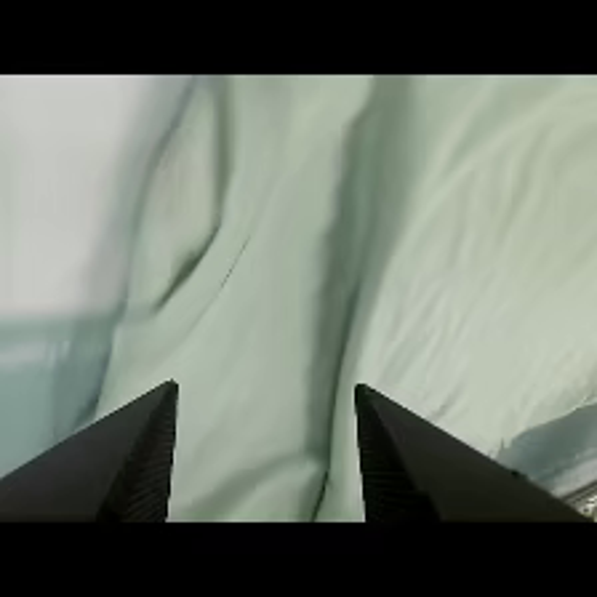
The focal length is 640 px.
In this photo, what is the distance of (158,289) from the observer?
291 millimetres

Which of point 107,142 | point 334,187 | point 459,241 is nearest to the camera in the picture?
point 107,142

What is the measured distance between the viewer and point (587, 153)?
18.84 inches

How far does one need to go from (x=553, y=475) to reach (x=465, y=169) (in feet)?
1.558

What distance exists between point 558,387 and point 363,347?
12.63 inches

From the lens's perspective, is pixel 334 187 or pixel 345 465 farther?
pixel 345 465

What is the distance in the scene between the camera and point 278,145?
30.1 centimetres

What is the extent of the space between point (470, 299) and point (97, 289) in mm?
287

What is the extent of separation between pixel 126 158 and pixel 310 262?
0.123 m

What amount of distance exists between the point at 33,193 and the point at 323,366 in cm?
20.6

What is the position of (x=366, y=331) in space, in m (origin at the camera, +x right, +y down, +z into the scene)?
(0.055, 0.014, 0.400)

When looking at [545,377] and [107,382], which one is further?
[545,377]

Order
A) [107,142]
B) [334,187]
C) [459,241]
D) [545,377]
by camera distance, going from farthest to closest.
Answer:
[545,377] → [459,241] → [334,187] → [107,142]

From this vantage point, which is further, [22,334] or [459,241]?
[459,241]

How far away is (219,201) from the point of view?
293mm

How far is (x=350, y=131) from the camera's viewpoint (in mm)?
326

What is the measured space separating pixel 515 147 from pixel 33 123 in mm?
312

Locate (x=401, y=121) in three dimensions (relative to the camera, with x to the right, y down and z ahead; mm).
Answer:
(66, -101, 346)

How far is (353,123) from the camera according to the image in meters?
0.325

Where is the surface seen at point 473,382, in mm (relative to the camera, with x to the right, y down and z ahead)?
(157, 59, 515)

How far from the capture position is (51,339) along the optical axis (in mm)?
269

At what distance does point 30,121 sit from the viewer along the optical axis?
9.05 inches

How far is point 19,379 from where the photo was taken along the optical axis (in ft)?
0.875
